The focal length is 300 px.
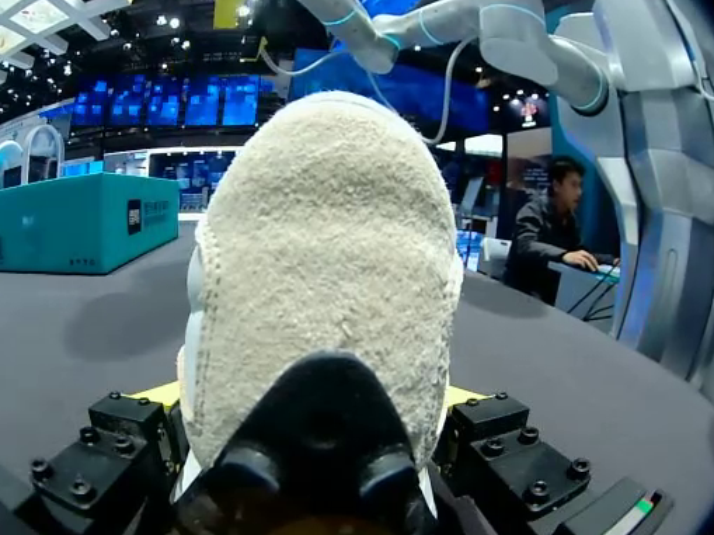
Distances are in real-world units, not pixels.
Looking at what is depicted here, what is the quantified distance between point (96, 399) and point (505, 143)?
220.40 inches

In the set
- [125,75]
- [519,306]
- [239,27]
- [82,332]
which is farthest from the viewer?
[125,75]

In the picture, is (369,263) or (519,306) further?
(519,306)

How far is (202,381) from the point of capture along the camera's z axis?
65mm

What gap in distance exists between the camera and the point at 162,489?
5.5 cm

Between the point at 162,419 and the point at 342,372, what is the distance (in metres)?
0.061

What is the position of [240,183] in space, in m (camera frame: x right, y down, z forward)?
(-0.030, -0.022, 0.071)

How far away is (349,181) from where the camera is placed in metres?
0.074

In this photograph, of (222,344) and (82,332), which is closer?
(222,344)

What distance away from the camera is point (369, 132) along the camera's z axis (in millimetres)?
75

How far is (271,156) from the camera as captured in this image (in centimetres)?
7.1

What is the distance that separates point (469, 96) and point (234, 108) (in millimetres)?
3567

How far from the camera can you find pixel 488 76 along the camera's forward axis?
3.660m

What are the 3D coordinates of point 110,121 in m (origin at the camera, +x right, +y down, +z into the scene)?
(-4.259, -2.692, 3.413)

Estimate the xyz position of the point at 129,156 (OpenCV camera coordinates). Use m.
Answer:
(-3.892, -2.012, 3.802)

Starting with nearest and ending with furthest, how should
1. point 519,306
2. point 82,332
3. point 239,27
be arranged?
1. point 82,332
2. point 519,306
3. point 239,27

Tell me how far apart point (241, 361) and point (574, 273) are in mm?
1206

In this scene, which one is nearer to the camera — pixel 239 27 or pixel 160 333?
pixel 160 333

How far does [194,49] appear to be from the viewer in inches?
127.94

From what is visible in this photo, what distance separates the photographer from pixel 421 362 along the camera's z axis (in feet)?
0.236

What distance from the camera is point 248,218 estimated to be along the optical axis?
0.233ft

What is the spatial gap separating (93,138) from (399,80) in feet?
17.018

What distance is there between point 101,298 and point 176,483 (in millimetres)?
262
